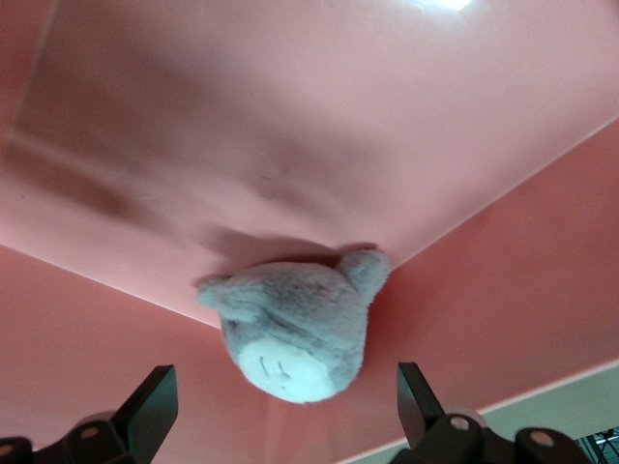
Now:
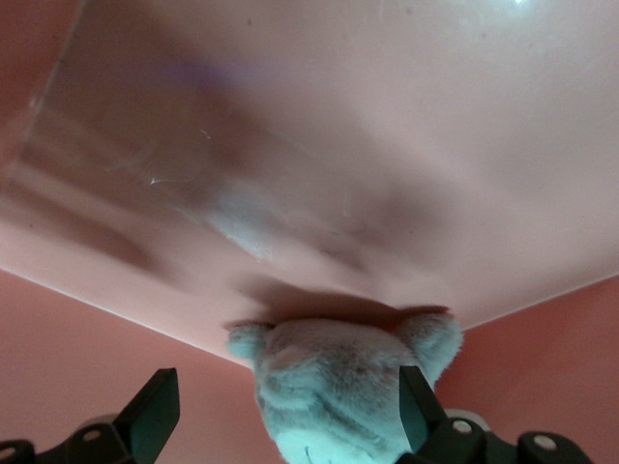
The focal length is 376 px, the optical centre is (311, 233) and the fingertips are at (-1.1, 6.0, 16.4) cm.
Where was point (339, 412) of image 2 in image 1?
[281, 319]
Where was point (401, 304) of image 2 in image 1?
[338, 244]
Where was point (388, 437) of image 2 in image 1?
[322, 336]
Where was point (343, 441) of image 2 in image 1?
[287, 343]
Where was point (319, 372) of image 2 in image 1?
[263, 290]
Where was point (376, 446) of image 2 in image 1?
[313, 344]
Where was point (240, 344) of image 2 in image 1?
[206, 294]
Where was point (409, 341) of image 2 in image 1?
[344, 271]
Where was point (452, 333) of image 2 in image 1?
[378, 260]
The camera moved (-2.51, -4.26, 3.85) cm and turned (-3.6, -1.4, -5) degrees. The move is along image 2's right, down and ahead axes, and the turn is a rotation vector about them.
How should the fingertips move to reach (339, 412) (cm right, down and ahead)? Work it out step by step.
Match in image 1: (281, 319)
Lens distortion: small
Corrected for the turn = (281, 319) rotated by (3.6, 1.4, 5) degrees = (284, 292)
Disparity in y = 292 - 412 = -120 px
Pixels from centre = 292 - 233 = 59 px
Depth = (focal length · move down - pixels from centre · move ahead) / disparity = (376 · (-4.26) - 59 · 3.85) / (-120) = (-1601.76 - 227.15) / (-120) = -1828.91 / (-120) = 15.2 cm
Right of the camera = (x - centre x) · depth / focal length = (339 - 311) · 15.2 / 376 = 1.1 cm
Down from the camera = (y - centre y) · depth / focal length = (412 - 233) · 15.2 / 376 = 7.2 cm
From the fingertips = (right, down, depth) - fingertips = (1.1, 7.2, 15.2) - (-1.1, 6.0, 16.4) = (2.2, 1.2, -1.2) cm
Would the fingertips close on that exact spot? maybe
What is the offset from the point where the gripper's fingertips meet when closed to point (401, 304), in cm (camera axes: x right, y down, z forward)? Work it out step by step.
Match in image 1: (338, 244)
Lens distortion: small
Corrected for the turn = (338, 244) rotated by (3.6, 1.4, 5) degrees = (347, 223)
Disparity in y = 223 - 304 = -81 px
Pixels from centre = 223 - 233 = -10 px
Depth = (focal length · move down - pixels from centre · move ahead) / disparity = (376 · (-4.26) - (-10) · 3.85) / (-81) = (-1601.76 - (-38.5)) / (-81) = -1563.26 / (-81) = 19.3 cm
Right of the camera = (x - centre x) · depth / focal length = (401 - 311) · 19.3 / 376 = 4.6 cm
Down from the camera = (y - centre y) · depth / focal length = (304 - 233) · 19.3 / 376 = 3.6 cm
From the fingertips = (right, down, depth) - fingertips = (4.6, 3.6, 19.3) - (-1.1, 6.0, 16.4) = (5.7, -2.4, 2.9) cm
Would the fingertips close on that exact spot? no
